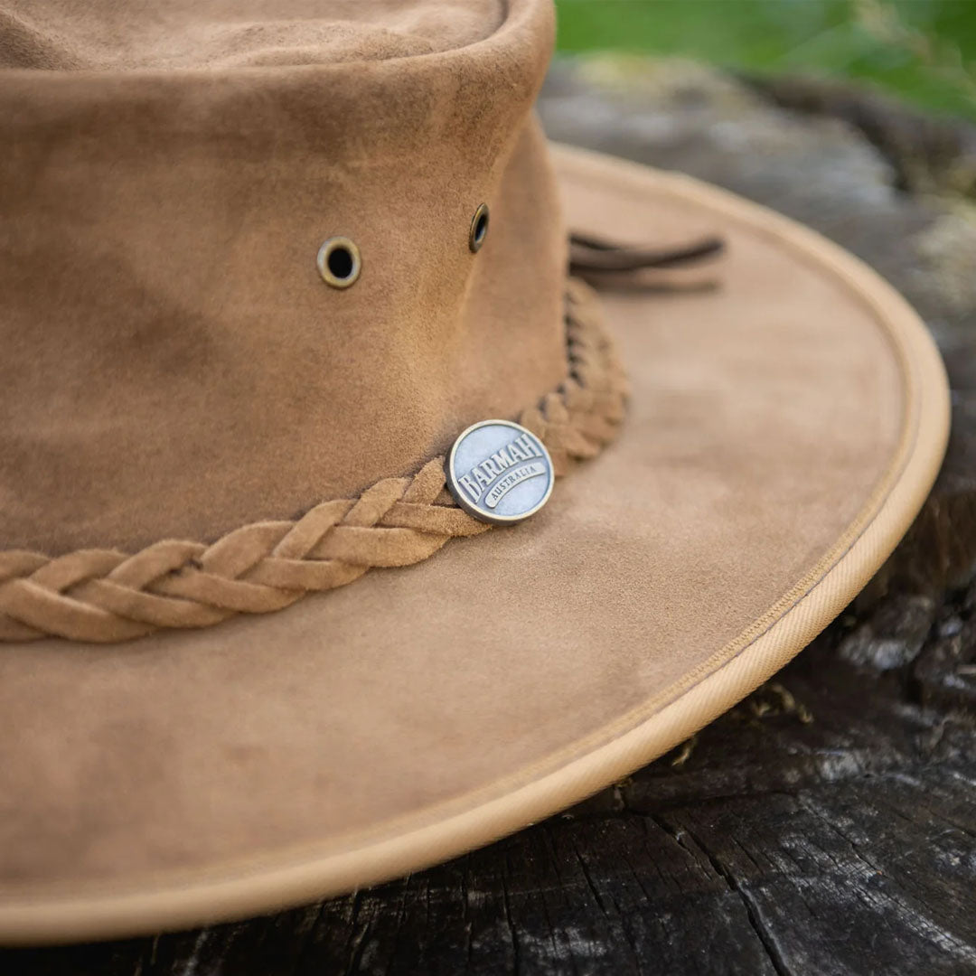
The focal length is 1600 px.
measured depth of the metal badge (m): 0.32
depth at the point at column 310, row 80 (m): 0.29
the point at column 939, row 312 vs the point at column 134, row 281 closest: point at column 134, row 281
estimated depth of the point at column 862, row 669 (m): 0.38
d(the metal badge near column 500, row 472, the point at column 310, row 80) (m): 0.09
